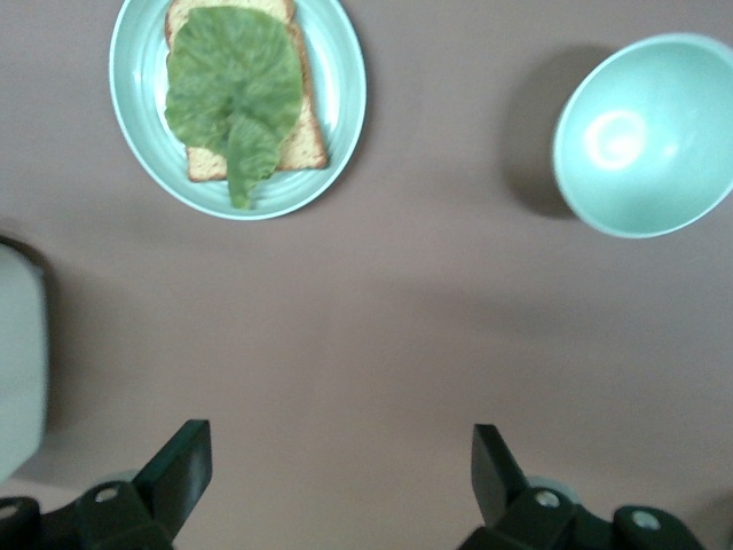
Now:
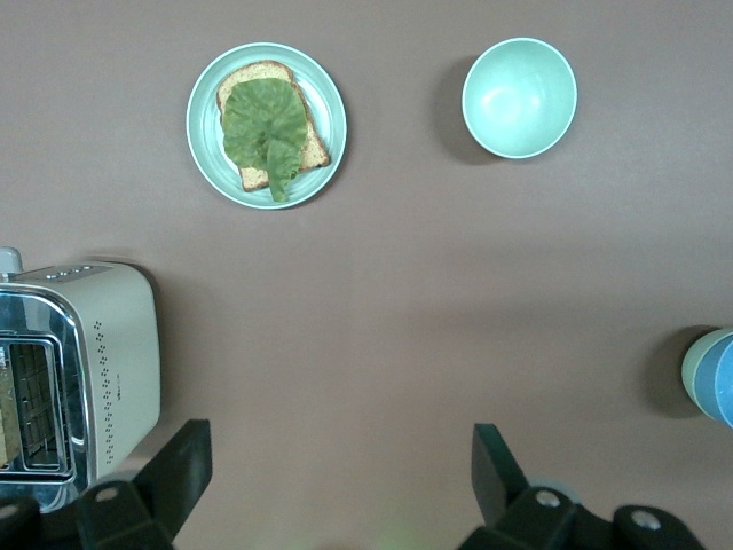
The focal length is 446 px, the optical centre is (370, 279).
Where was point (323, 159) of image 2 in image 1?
[317, 161]
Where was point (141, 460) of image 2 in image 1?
[16, 482]
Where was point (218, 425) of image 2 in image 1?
[120, 465]
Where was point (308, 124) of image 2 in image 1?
[304, 100]
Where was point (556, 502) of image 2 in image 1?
on the gripper
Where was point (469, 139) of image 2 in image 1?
[547, 176]
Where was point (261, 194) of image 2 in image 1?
[217, 188]
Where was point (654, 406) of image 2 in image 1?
out of view
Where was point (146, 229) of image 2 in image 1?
[43, 199]
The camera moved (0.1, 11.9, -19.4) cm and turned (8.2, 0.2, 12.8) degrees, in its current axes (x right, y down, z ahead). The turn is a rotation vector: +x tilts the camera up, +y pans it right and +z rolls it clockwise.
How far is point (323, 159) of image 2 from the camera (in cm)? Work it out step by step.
Match in image 1: (317, 161)
Lens distortion: small
Without the rotation = (317, 161) rotated by (-8.2, -0.2, -12.8) degrees = (300, 241)
Shift in y = 241 - 159 = 82 px
Pixels from centre = 241 - 279 = -38 px
Depth = (focal length · move down - pixels from centre · move ahead) / shift = (446 · 11.9 - (-38) · (-19.4)) / 82 = (5307.4 - 737.2) / 82 = 4570.2 / 82 = 55.7 cm
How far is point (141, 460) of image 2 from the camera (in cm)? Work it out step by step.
Match in image 1: (16, 482)
Lens distortion: small
Without the rotation = (16, 482) rotated by (-8.2, -0.2, -12.8) degrees = (46, 649)
Shift in y = 649 - 460 = 189 px
Pixels from centre = 649 - 279 = 370 px
Depth = (focal length · move down - pixels from centre · move ahead) / shift = (446 · 11.9 - 370 · (-19.4)) / 189 = (5307.4 - (-7178)) / 189 = 12485.4 / 189 = 66.1 cm
